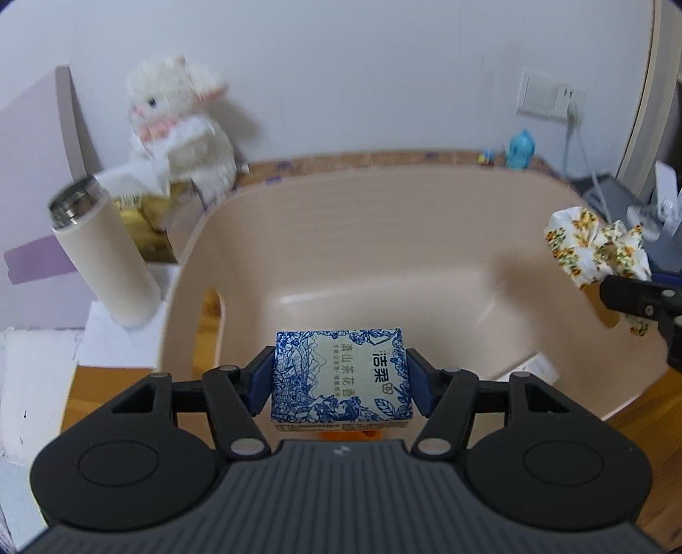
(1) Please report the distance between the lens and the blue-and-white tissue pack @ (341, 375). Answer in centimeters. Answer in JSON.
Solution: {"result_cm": 13.3}
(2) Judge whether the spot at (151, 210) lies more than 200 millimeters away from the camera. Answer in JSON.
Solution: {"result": true}
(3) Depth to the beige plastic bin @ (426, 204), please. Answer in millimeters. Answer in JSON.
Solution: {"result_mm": 250}
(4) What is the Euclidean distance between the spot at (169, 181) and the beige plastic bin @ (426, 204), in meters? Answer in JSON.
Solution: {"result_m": 0.303}
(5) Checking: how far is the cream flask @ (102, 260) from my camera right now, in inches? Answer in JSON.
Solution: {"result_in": 8.6}
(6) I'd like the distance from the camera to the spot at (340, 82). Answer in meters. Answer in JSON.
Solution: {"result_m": 0.424}
